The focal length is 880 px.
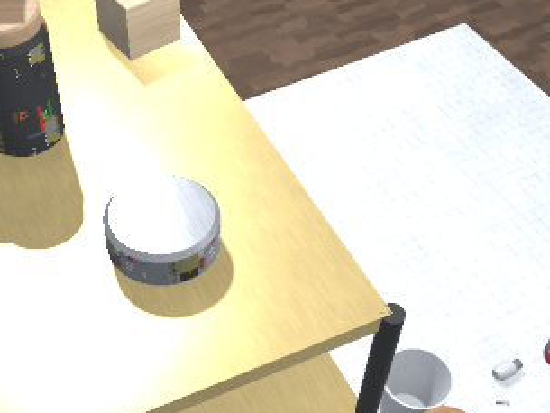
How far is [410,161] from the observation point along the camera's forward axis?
4.489ft

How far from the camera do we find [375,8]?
9.219 ft

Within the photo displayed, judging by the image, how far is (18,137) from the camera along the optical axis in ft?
2.259

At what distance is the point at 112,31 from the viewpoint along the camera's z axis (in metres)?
0.803

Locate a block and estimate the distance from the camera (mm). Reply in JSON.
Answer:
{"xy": [137, 9], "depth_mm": 769}

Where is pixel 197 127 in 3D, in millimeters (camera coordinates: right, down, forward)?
(-66, -67, 746)

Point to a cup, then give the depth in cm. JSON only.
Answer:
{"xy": [413, 386], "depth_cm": 107.0}

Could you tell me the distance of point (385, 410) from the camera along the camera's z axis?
3.375 ft

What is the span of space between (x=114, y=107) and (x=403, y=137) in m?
0.729

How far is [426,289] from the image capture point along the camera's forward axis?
1.200 meters

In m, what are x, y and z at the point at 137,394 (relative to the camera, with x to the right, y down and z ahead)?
(-0.090, 0.123, 0.569)

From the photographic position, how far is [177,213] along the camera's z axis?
0.632 m

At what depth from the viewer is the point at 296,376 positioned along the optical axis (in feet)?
2.456
